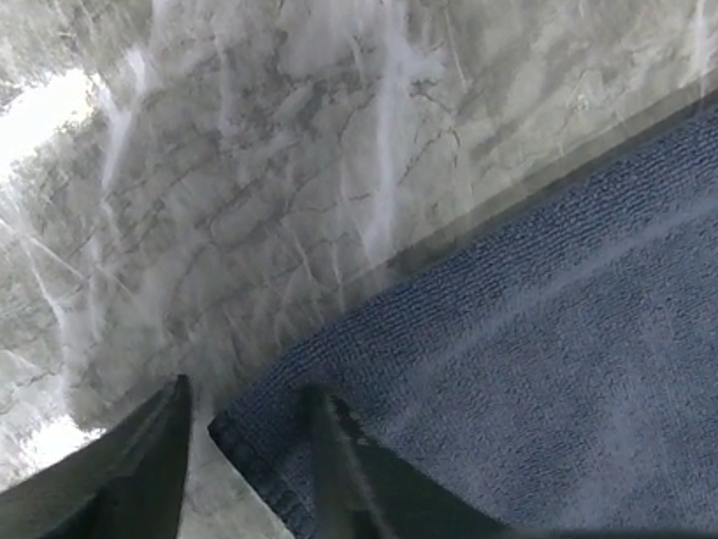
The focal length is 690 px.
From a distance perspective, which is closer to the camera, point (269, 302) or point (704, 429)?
point (269, 302)

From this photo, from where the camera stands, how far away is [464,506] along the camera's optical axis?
0.084 metres

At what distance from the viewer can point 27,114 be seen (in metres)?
0.124

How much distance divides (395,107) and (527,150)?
0.031 meters

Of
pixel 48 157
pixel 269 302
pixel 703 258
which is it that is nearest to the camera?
pixel 48 157

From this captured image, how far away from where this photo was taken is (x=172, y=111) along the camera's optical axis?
131 millimetres

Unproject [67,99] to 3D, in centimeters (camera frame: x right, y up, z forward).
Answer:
(-5.4, 3.2, 12.5)

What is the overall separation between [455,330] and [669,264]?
0.052 meters

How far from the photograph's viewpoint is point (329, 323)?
5.96 inches

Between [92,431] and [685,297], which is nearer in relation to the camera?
[92,431]

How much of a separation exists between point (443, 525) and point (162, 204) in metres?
0.087

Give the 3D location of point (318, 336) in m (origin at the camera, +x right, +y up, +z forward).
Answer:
(-0.009, -0.015, 0.150)

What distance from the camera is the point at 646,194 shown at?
159 millimetres

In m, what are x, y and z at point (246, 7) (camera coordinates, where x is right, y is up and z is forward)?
(-0.021, 0.049, 0.129)

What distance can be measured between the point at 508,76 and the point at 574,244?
0.040 m

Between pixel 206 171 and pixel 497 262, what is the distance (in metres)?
0.066

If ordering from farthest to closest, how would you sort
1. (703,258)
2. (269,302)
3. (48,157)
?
(703,258) > (269,302) > (48,157)

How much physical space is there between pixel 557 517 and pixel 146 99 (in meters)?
0.142

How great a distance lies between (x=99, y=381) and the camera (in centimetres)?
14.2

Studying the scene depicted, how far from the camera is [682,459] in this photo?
7.23 inches

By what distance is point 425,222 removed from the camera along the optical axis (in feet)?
0.497

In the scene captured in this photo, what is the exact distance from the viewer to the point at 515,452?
0.560 ft
